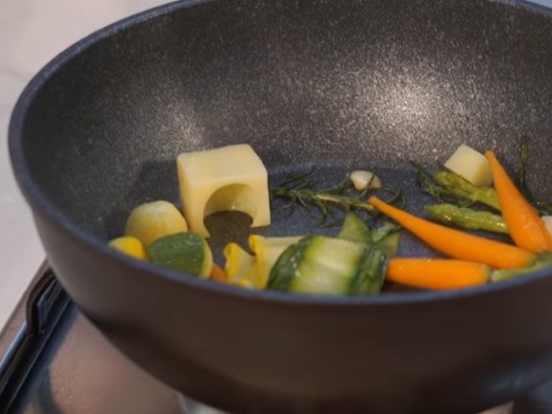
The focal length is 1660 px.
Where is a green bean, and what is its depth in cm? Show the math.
Pixel: (468, 218)
Opposite edges: (424, 208), (507, 227)
Span in pixels = sqrt((507 - 424)^2 + (227 - 208)^2) = 85 px
Physical span ≈ 4.0 cm
Distance = focal length * physical span / span in pixels = 1660 * 4.0 / 85 = 78.1 cm
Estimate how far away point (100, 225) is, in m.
0.766
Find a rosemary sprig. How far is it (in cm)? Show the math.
Pixel: (329, 198)
Opposite edges: (271, 192), (403, 203)
Span in pixels = sqrt((403 - 271)^2 + (203 - 192)^2) = 132 px
Physical span ≈ 6.4 cm
Distance = focal length * physical span / span in pixels = 1660 * 6.4 / 132 = 80.5 cm
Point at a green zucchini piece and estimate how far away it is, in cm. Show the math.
Pixel: (329, 267)
Opposite edges: (272, 269), (385, 266)
Span in pixels = sqrt((385 - 272)^2 + (269 - 266)^2) = 113 px
Physical span ≈ 4.6 cm
Distance = focal length * physical span / span in pixels = 1660 * 4.6 / 113 = 67.6 cm
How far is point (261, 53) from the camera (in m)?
0.851
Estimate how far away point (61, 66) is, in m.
0.737
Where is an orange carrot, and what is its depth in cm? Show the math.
Pixel: (458, 241)
Opposite edges: (368, 200), (528, 265)
Span in pixels = sqrt((528 - 368)^2 + (265 - 200)^2) = 173 px
Physical span ≈ 7.8 cm
Distance = focal length * physical span / span in pixels = 1660 * 7.8 / 173 = 74.8 cm
